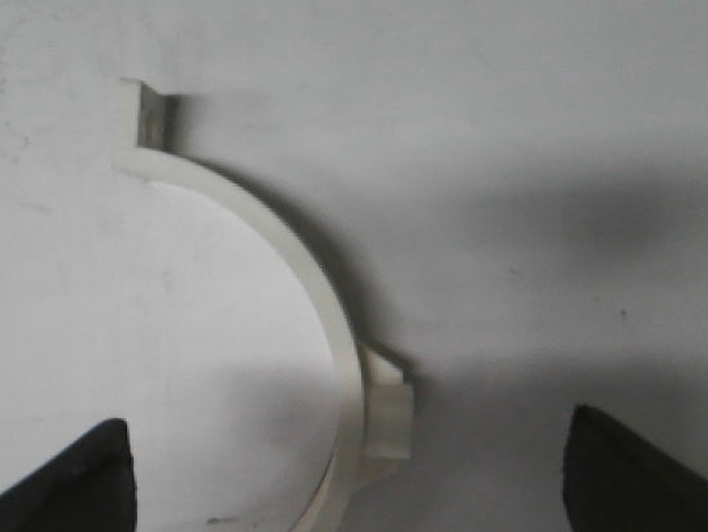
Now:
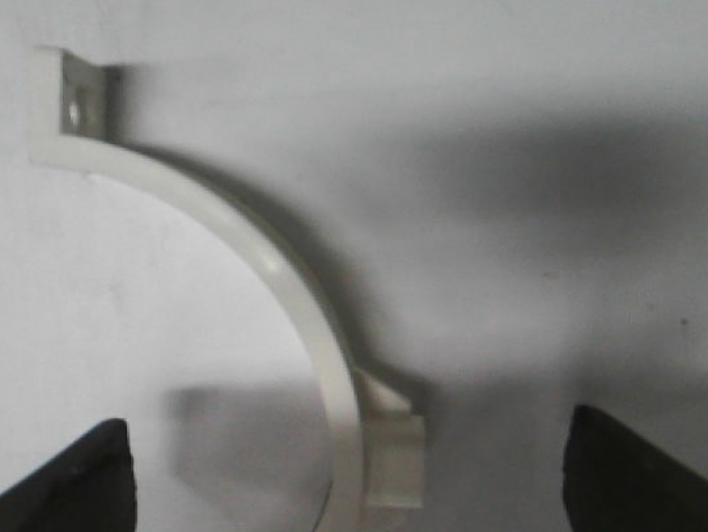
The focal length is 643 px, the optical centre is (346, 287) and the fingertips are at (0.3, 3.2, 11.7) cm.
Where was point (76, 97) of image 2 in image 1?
[147, 118]
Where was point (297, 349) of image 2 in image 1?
[312, 330]
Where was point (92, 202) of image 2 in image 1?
[150, 203]
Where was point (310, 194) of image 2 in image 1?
[326, 201]
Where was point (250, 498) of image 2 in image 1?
[269, 456]
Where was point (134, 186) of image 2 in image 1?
[192, 188]
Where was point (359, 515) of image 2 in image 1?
[359, 461]
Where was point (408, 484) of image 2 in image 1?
[400, 438]
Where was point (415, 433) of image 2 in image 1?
[406, 396]
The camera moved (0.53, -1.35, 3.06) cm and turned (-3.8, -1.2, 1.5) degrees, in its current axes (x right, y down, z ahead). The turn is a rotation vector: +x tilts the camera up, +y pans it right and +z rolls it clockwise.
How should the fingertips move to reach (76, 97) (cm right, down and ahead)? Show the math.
Match in image 1: (147, 118)
Lens distortion: small
Without the rotation = (147, 118) rotated by (3.8, 1.2, -1.5) degrees = (153, 78)
Shift in x = 153 - 76 = 77 px
Pixels from centre = 153 - 346 = -193 px
Depth = (focal length * move right - pixels from centre * move ahead) / shift = (643 * 0.53 - (-193) * 3.06) / 77 = (340.79 - (-590.58)) / 77 = 931.37 / 77 = 12.1 cm
Right of the camera = (x - centre x) * depth / focal length = (76 - 346) * 12.1 / 643 = -5.1 cm
Down from the camera = (y - centre y) * depth / focal length = (97 - 287) * 12.1 / 643 = -3.6 cm
Offset = (right, down, depth) - fingertips = (-5.1, -3.6, 12.1) - (0.3, 3.2, 11.7) = (-5.4, -6.8, 0.4) cm
Between the fingers? no
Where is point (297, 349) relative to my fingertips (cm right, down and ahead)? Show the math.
Match in image 1: (312, 330)
Lens distortion: small
Without the rotation = (312, 330) rotated by (3.8, 1.2, -1.5) degrees = (326, 288)
Shift in y = 288 - 349 = -61 px
Pixels from centre = 288 - 287 = 1 px
Depth = (focal length * move down - pixels from centre * move ahead) / shift = (643 * (-1.35) - 1 * 3.06) / (-61) = (-868.05 - 3.06) / (-61) = -871.11 / (-61) = 14.3 cm
Right of the camera = (x - centre x) * depth / focal length = (297 - 346) * 14.3 / 643 = -1.1 cm
Down from the camera = (y - centre y) * depth / focal length = (349 - 287) * 14.3 / 643 = 1.4 cm
Offset = (right, down, depth) - fingertips = (-1.1, 1.4, 14.3) - (0.3, 3.2, 11.7) = (-1.4, -1.8, 2.6) cm
Between the fingers? no
